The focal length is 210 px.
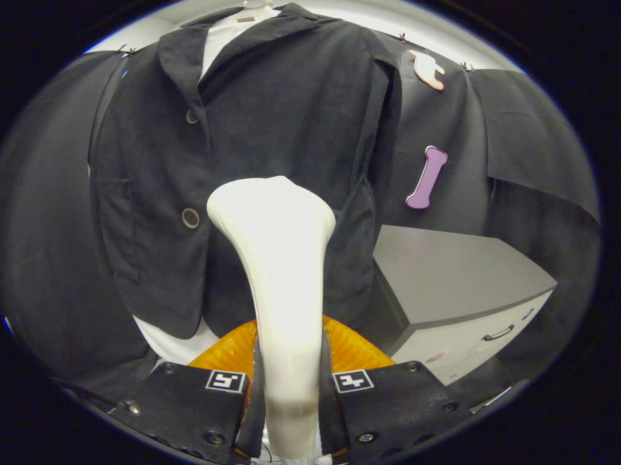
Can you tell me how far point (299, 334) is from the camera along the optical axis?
9.9 centimetres

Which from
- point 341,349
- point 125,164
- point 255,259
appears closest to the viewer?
point 341,349

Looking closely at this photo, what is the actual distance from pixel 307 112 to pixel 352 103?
0.053m

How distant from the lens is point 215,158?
0.184 metres

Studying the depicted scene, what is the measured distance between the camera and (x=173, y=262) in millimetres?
209

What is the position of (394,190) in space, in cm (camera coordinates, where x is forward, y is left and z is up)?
(72.7, -31.3, 18.0)

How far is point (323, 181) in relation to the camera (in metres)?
0.213

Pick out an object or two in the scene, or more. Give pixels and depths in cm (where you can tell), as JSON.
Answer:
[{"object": "grey cabinet", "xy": [444, 277]}, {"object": "dark jacket", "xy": [262, 136], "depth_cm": 18.7}, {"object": "white garment steamer", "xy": [279, 258], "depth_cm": 11.8}]

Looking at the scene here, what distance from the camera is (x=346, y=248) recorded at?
0.232m

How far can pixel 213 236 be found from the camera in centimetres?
20.5

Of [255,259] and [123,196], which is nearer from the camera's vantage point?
[255,259]

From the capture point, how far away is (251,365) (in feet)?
0.248

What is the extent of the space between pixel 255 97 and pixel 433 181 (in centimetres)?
79.6

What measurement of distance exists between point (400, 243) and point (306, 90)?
31.6 cm

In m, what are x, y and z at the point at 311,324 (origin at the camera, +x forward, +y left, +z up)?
(0.105, -0.001, -0.057)

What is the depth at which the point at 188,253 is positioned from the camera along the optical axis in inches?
8.07

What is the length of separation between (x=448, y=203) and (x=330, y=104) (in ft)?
2.713

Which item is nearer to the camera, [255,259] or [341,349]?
[341,349]
